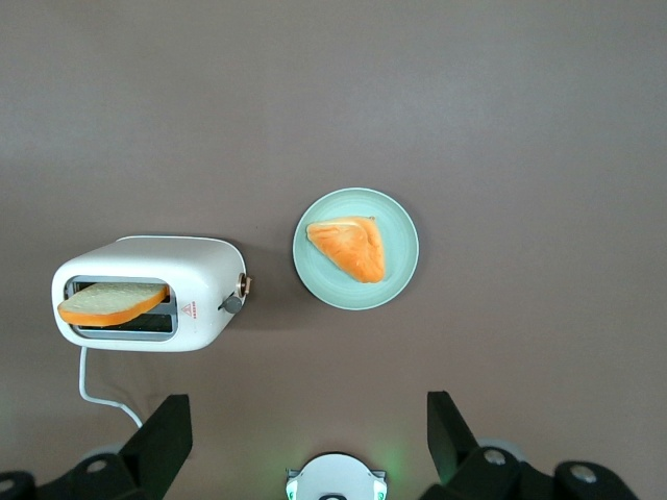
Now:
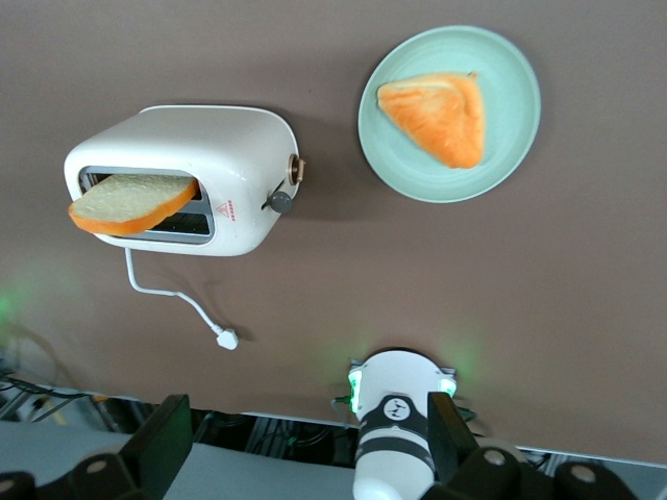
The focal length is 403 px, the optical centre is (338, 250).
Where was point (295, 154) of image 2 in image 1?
[243, 273]
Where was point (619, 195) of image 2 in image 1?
[484, 301]
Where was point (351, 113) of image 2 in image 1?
[287, 243]
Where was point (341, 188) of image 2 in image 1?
[279, 301]
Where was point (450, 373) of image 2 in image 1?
[381, 476]
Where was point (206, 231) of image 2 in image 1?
[169, 330]
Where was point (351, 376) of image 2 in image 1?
[289, 488]
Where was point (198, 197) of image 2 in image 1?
[167, 300]
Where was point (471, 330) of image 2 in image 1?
[394, 427]
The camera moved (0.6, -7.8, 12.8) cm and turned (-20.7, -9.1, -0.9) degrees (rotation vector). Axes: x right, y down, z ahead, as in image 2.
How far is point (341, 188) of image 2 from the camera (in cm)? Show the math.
In image 1: (279, 301)
Lens distortion: small
With the camera's turn undone = (279, 301) rotated by (20.7, 9.1, 0.9) degrees = (344, 153)
Shift in y = 153 - 188 = -35 px
Pixels from centre = 153 - 250 = -97 px
Depth = (focal length · move down - pixels from centre · move ahead) / shift = (403 · (-7.8) - (-97) · 12.8) / (-35) = (-3143.4 - (-1241.6)) / (-35) = -1901.8 / (-35) = 54.3 cm
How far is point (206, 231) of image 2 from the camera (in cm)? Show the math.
In image 1: (169, 330)
Lens distortion: small
With the camera's turn undone = (169, 330) rotated by (20.7, 9.1, 0.9) degrees = (241, 180)
Shift in y = 180 - 231 = -51 px
Pixels from centre = 180 - 250 = -70 px
Depth = (focal length · move down - pixels from centre · move ahead) / shift = (403 · (-7.8) - (-70) · 12.8) / (-51) = (-3143.4 - (-896)) / (-51) = -2247.4 / (-51) = 44.1 cm
